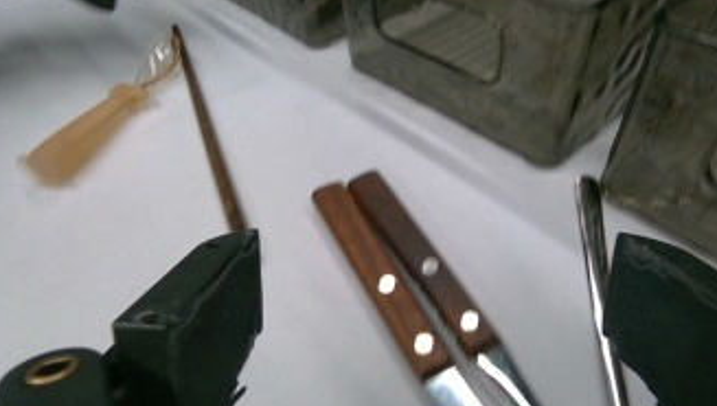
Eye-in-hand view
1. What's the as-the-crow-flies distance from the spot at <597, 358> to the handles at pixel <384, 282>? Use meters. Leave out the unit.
0.076
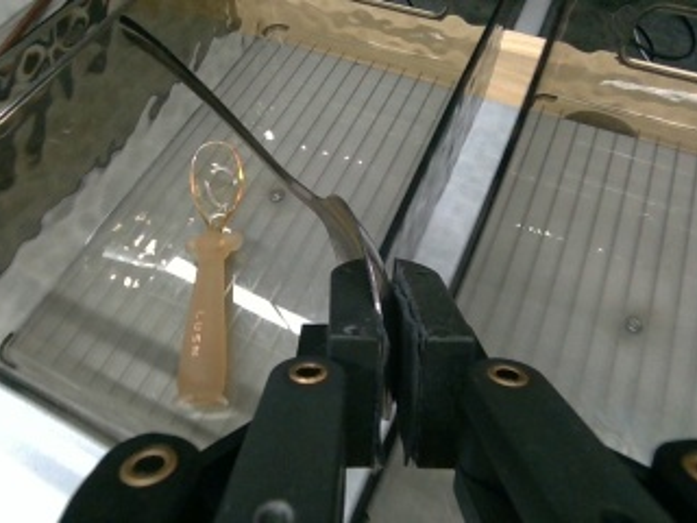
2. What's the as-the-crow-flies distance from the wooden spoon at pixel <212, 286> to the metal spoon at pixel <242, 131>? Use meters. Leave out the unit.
0.101
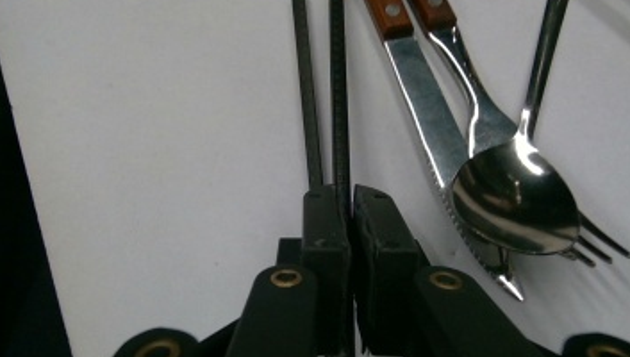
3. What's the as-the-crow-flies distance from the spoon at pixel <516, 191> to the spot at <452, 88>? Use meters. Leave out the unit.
0.056
